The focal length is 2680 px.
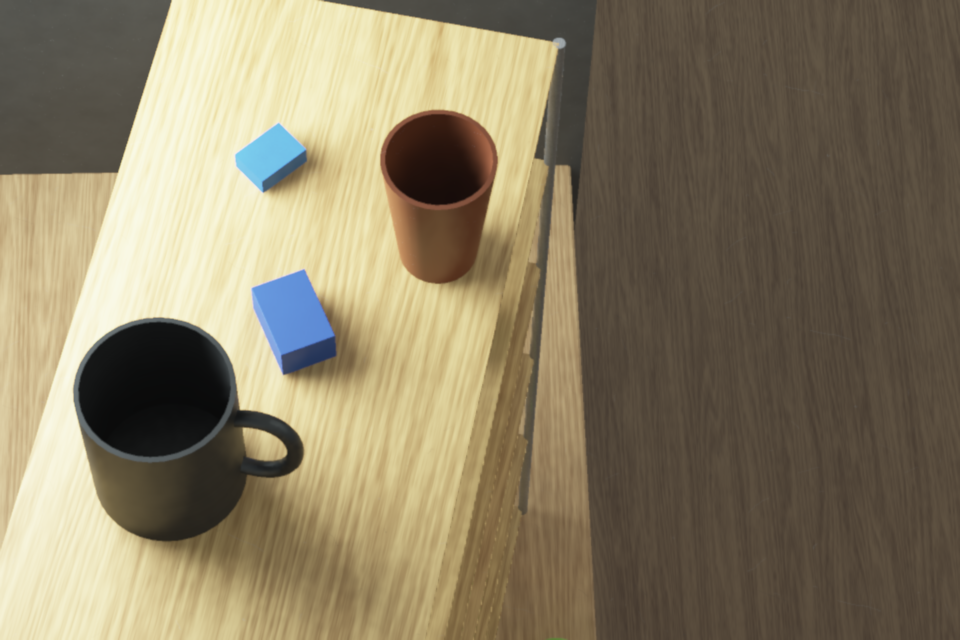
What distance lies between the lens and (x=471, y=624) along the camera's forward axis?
1.961 meters

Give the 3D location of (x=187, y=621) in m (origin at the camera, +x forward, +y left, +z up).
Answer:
(1.505, 0.164, -0.169)

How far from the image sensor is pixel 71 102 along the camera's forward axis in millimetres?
2373

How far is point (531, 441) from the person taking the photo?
219.5 cm

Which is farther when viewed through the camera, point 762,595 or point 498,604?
point 762,595

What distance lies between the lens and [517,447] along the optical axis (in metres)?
2.187

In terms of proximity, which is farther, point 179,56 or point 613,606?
point 613,606

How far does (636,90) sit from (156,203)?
208.2 centimetres

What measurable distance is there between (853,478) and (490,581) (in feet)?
4.395

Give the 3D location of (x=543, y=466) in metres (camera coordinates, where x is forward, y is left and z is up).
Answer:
(2.343, -0.056, -0.128)

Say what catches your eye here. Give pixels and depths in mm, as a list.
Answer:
- mug [166, 413]: 1562 mm
- cup [438, 175]: 1595 mm

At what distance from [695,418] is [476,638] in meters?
1.351

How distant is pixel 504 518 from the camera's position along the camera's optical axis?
7.076 feet

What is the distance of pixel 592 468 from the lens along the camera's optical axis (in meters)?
3.387

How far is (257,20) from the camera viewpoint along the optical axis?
170.1 centimetres

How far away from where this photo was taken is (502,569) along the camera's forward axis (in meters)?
2.289

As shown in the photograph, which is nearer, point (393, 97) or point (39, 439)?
point (39, 439)

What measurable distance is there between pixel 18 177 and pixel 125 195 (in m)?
0.865
